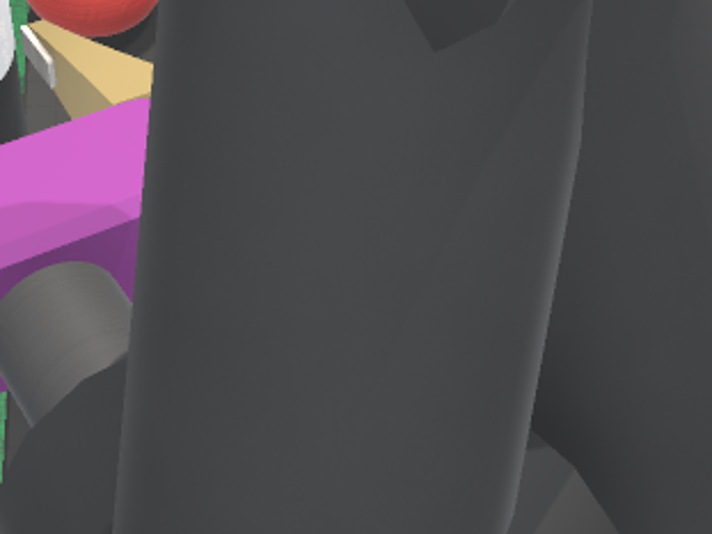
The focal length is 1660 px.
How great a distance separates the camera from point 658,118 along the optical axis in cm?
32.1

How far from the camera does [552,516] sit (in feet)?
1.16

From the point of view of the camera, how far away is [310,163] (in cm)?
28.6

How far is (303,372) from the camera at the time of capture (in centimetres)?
30.0
